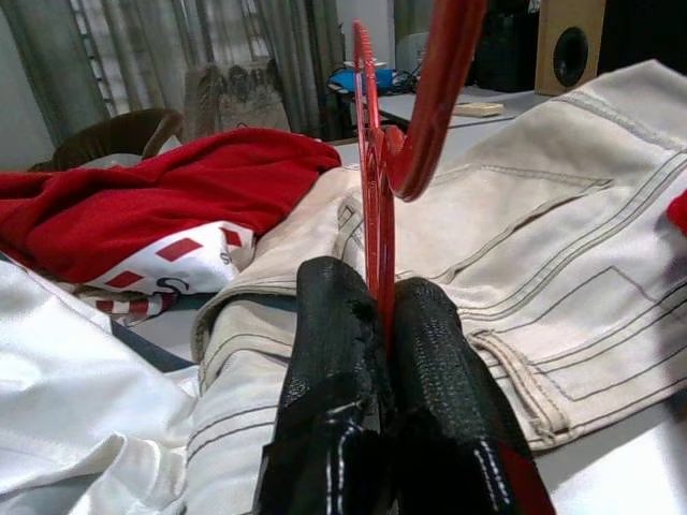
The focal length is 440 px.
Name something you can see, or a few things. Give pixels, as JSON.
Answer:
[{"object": "red wire hanger", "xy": [369, 161]}]

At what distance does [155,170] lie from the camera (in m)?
0.343

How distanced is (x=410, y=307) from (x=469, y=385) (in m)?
0.020

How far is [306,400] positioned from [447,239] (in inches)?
9.65

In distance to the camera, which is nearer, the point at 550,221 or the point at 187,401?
the point at 187,401

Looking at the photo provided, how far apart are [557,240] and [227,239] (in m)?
0.209

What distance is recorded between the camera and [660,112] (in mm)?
284

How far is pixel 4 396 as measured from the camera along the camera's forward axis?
163 millimetres

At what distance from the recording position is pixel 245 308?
0.210m

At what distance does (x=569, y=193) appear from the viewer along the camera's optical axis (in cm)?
27.8

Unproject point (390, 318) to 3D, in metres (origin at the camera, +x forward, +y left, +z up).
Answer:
(0.083, -0.008, -0.012)

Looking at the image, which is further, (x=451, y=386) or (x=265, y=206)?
(x=265, y=206)

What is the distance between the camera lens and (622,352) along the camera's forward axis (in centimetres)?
19.5

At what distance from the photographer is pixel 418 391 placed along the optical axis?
0.063 meters

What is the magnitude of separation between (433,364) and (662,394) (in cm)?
16.4

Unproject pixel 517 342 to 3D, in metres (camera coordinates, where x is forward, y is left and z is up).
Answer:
(0.206, -0.082, -0.042)

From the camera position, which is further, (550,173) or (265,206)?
(265,206)

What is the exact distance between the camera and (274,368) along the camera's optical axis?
16.2cm
